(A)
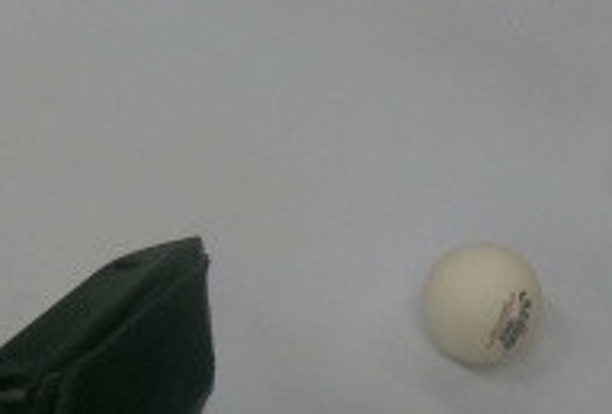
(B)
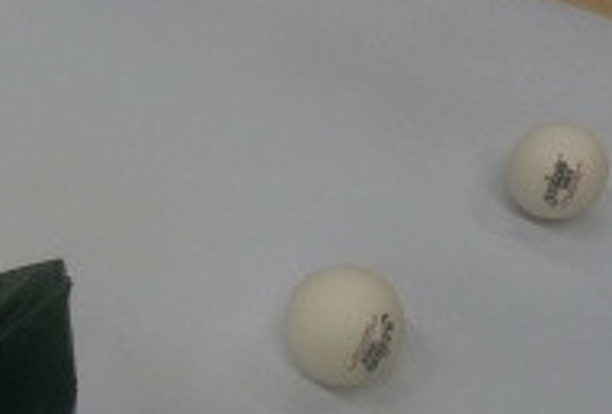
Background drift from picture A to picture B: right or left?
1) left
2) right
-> 1) left
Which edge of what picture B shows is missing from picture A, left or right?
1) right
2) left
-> 1) right
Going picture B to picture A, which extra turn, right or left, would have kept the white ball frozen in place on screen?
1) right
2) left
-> 1) right
